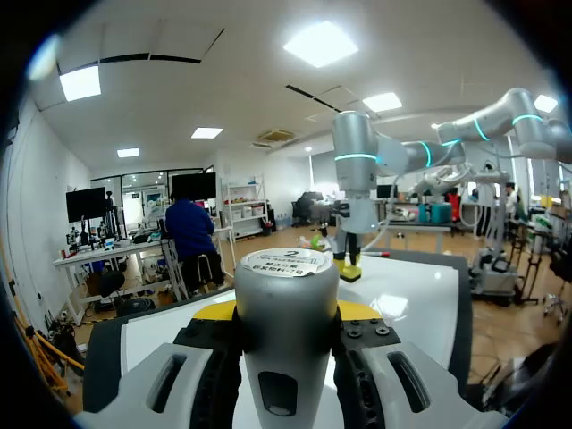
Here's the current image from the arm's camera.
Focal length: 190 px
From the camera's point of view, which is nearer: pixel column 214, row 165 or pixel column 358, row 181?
pixel column 358, row 181
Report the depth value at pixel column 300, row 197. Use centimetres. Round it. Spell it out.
six hundred ten centimetres
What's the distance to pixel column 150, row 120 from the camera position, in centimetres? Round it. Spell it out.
two hundred twenty-five centimetres
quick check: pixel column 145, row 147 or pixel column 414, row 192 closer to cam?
pixel column 414, row 192
